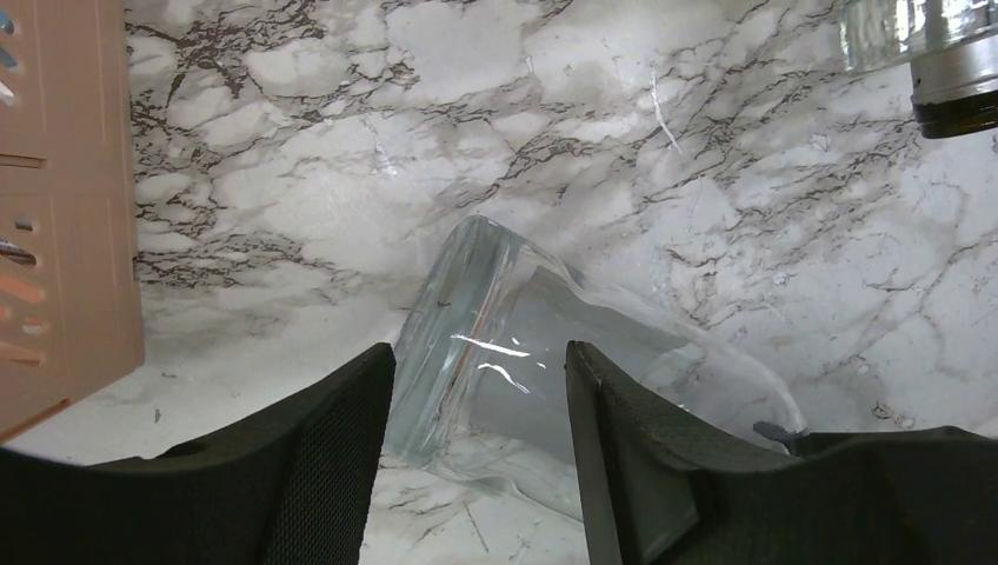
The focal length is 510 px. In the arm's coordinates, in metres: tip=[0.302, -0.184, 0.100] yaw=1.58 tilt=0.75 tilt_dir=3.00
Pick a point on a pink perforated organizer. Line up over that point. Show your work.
Pink perforated organizer: pixel (71, 314)
Spot straight below the gripper: (457, 303)
Error right in the image ≈ -0.136 m
Error up in the image ≈ 0.006 m (measured parallel to the ground, though from here the point appears below the landing spot)
Image right, in the arm's axes = (cos(yaw), sin(yaw)) = (cos(1.58), sin(1.58)) = (-0.009, 1.000)
Image up, in the arm's axes = (-sin(yaw), cos(yaw)) = (-1.000, -0.009)
Move = error right * image right + error up * image up = -0.136 * (-0.009, 1.000) + 0.006 * (-1.000, -0.009) = (-0.005, -0.136) m
New position = tip + move = (0.302, -0.184) + (-0.005, -0.136) = (0.297, -0.320) m
Length of the move = sqrt((-0.005)^2 + (-0.136)^2) = 0.136 m
Already lined up (within 0.02 m)? 0.136 >= 0.02, so no
